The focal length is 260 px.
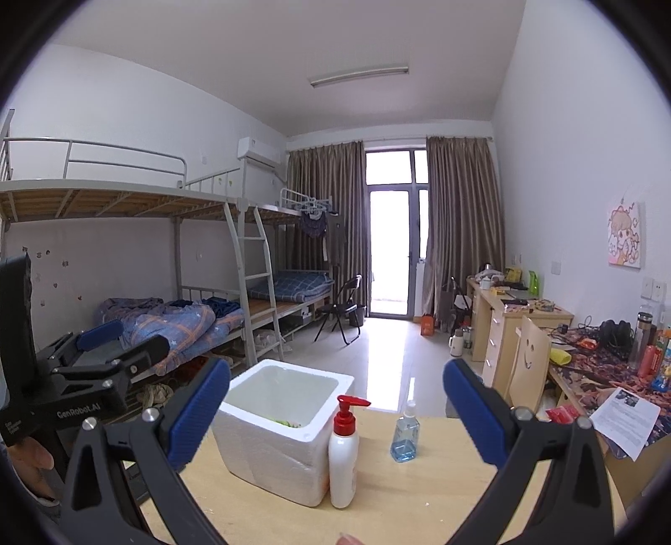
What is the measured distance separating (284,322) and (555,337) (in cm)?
285.2

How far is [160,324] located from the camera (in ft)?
4.08

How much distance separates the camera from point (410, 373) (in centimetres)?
212.8

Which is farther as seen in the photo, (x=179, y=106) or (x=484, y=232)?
(x=484, y=232)

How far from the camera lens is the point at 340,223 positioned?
11.998 feet

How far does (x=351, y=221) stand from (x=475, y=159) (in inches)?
81.76

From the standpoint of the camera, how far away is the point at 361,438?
44.8 centimetres

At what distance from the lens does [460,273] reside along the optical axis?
3202 mm

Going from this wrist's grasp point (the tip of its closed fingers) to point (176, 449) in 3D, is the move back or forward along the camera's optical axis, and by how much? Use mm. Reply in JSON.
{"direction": "back", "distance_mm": 72}

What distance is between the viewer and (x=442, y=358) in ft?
7.85

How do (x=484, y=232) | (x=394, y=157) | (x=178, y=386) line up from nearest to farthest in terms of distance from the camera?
(x=178, y=386) → (x=484, y=232) → (x=394, y=157)

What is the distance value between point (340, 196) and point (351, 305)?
172.2cm

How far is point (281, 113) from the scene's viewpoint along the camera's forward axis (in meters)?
3.11

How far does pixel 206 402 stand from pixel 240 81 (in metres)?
3.41

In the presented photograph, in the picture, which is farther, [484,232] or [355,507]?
[484,232]

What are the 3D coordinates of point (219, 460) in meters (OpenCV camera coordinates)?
(-0.213, 0.319, 0.354)

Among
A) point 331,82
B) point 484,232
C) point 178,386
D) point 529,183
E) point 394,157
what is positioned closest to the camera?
point 178,386

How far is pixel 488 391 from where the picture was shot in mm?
78

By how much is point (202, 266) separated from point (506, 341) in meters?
2.98

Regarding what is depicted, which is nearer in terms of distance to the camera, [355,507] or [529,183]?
[355,507]

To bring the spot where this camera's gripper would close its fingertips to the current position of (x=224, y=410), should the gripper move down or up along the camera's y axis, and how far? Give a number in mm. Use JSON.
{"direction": "down", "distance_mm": 129}

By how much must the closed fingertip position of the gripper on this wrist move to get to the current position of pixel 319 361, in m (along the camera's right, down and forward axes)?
(-0.159, 0.692, 2.276)

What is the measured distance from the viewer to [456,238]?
3.18 metres

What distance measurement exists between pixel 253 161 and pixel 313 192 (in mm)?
1082

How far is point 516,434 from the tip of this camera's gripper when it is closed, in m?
0.09

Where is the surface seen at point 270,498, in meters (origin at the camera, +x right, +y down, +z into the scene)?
(-0.101, 0.329, 0.287)

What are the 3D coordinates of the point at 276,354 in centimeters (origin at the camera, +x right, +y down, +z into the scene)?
(-60.9, 70.1, 250.4)
